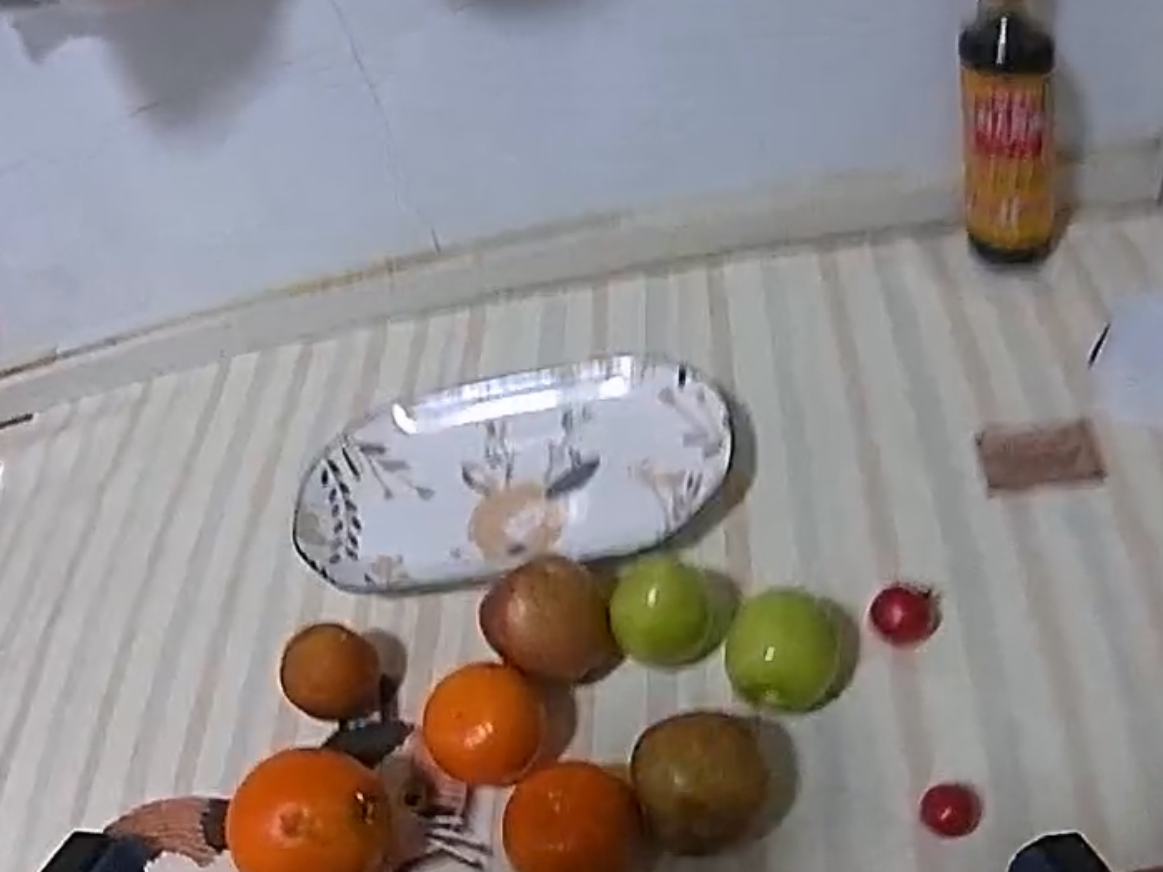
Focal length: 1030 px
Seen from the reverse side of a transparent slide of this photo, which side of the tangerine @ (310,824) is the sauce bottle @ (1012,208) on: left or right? left
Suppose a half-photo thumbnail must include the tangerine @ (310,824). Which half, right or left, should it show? left
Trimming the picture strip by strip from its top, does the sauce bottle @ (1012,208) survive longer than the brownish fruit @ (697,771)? no
